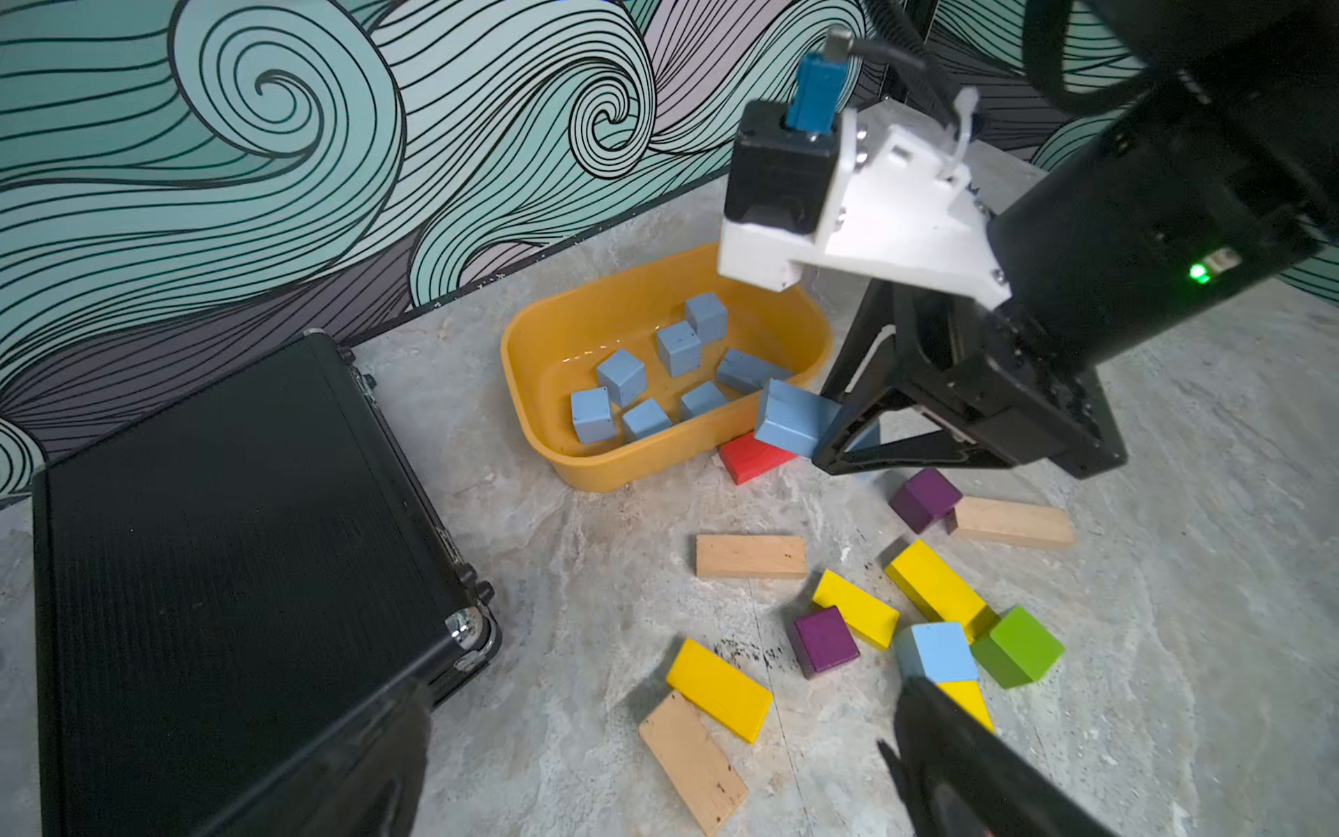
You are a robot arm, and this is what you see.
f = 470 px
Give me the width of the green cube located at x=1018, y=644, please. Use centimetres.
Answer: 4
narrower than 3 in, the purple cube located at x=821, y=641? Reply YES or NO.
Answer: YES
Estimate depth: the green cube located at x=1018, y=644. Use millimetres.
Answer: 273
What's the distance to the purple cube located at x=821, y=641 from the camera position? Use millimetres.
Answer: 280
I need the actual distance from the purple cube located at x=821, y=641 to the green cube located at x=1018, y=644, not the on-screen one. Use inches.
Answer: 4
